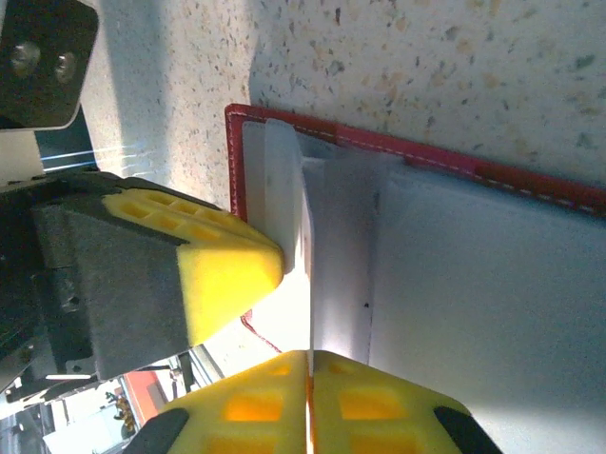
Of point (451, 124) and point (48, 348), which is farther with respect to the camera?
point (48, 348)

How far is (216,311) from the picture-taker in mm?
119

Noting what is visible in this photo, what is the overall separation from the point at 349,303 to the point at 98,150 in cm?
51.4

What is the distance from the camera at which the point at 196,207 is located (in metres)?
0.14

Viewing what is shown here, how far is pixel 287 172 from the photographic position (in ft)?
0.40

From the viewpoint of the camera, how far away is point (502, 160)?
0.07m

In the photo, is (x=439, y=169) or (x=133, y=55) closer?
(x=439, y=169)

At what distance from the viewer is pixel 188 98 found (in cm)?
18.7

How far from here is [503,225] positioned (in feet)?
0.23

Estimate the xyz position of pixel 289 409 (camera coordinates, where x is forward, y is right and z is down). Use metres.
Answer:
(0.063, -0.002, 0.031)

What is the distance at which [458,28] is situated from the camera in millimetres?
69

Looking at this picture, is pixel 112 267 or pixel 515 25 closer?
pixel 515 25

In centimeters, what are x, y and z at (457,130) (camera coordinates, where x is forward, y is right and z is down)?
(7.5, 3.1, -1.9)

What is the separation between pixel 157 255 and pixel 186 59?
0.363 ft

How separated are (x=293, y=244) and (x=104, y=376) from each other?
76 mm

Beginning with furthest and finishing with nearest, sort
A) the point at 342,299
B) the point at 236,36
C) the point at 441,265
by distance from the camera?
the point at 236,36
the point at 342,299
the point at 441,265

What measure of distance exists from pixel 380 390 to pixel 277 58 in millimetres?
99

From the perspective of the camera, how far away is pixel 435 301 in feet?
0.29

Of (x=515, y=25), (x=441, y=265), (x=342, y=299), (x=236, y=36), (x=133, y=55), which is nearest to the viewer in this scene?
(x=515, y=25)

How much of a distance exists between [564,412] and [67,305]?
0.14 m

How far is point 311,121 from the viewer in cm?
11.1

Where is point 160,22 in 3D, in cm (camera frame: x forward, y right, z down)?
(19.2, -7.4, -10.6)

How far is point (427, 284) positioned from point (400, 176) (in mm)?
26
